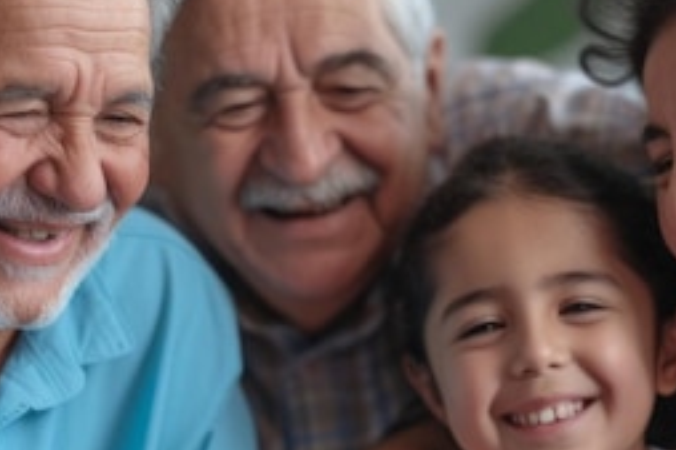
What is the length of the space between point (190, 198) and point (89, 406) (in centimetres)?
39

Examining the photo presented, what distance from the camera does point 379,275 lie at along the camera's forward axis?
2.28m

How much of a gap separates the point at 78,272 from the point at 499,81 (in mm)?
780

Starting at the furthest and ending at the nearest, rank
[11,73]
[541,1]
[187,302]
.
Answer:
1. [541,1]
2. [187,302]
3. [11,73]

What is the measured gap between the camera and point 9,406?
1880mm

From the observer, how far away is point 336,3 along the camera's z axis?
2194 mm

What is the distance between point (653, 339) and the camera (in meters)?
1.98

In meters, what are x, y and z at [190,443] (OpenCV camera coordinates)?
(-0.16, 0.23, 2.00)

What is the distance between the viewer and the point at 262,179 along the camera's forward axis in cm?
221

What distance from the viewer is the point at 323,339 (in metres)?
2.30

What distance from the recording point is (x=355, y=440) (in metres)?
2.27

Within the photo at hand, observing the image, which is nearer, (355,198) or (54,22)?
(54,22)

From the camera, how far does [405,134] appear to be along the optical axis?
2.25m

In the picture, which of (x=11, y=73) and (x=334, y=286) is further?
(x=334, y=286)

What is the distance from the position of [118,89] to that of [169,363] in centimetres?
34

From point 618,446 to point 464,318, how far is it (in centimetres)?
20

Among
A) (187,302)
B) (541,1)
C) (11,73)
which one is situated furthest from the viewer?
(541,1)

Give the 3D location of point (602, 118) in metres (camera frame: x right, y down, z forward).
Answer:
(0.32, -0.13, 2.30)

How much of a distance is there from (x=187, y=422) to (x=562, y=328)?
0.41 m

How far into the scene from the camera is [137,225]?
211 cm

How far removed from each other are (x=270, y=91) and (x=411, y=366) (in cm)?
36

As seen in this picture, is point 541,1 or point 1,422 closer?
point 1,422

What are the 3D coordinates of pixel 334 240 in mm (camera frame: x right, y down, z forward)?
(-5, 19, 2210)
